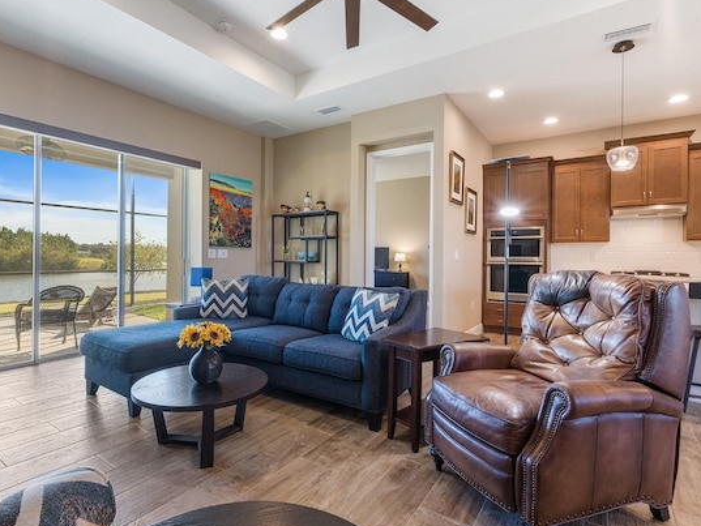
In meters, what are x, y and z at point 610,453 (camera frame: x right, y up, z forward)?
(1.01, -0.75, 1.56)

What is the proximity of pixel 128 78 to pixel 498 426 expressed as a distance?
14.9ft

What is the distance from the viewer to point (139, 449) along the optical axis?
2132 mm

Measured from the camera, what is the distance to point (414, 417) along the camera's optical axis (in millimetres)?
2257

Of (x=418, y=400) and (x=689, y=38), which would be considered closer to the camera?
(x=418, y=400)

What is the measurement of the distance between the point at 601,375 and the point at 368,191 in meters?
3.57

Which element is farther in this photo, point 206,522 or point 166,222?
point 166,222

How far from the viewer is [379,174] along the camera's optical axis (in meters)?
8.53

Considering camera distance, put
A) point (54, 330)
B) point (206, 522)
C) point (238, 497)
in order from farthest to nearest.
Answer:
point (54, 330), point (238, 497), point (206, 522)

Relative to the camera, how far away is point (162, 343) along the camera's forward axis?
272 cm

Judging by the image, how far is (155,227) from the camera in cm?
488

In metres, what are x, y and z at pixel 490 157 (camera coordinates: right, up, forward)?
(2.22, 1.71, 6.21)

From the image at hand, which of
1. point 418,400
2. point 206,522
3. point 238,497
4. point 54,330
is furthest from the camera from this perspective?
point 54,330

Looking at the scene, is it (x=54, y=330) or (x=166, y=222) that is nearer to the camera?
(x=54, y=330)

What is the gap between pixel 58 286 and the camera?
12.9 ft

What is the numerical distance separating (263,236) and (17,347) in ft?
10.7

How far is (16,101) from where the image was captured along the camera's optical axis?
129 inches

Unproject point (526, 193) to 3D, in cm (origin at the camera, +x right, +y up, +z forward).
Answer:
(253, 101, 562)

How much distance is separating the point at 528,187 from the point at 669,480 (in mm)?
4565

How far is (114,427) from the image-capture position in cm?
238

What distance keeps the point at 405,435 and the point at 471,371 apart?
69 cm

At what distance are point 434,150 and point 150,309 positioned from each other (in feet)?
13.4

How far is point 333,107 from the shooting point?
470cm
